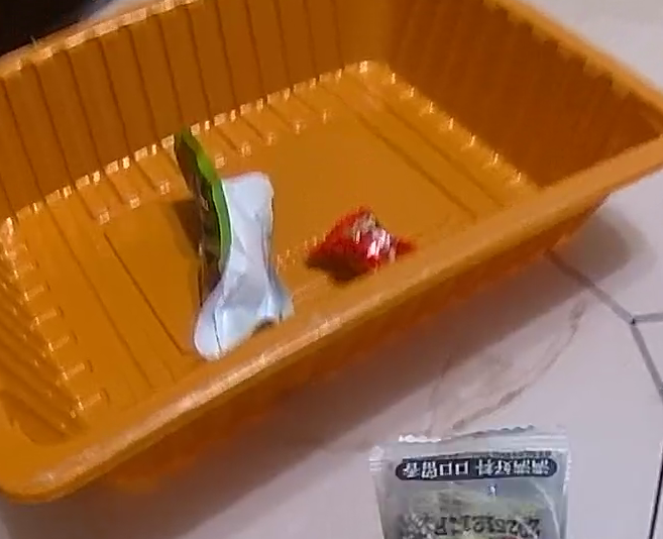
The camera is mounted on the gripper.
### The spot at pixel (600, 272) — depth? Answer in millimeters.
304 mm

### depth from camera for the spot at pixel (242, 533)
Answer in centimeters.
23.0 cm

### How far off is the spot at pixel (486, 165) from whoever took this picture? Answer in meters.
0.346 m

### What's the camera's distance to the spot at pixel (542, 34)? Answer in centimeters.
31.3 cm

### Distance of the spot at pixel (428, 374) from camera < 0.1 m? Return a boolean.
false

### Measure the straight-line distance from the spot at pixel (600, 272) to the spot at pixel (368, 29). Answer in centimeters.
18.4 cm

